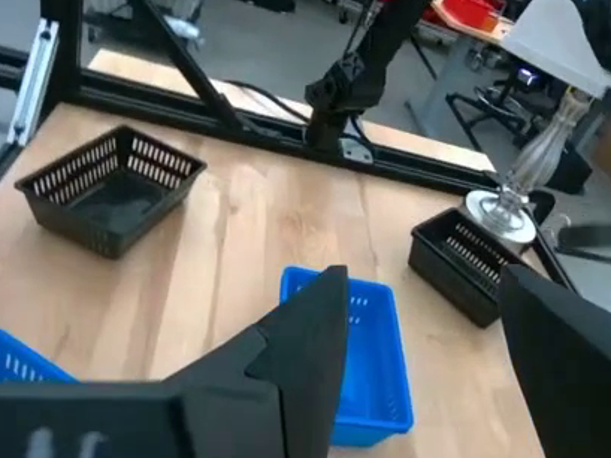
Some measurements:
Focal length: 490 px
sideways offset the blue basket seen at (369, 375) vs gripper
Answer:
Left: 0.019 meters
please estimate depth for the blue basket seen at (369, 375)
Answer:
0.463 meters
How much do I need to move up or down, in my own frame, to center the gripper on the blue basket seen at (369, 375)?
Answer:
Down: 0.264 meters
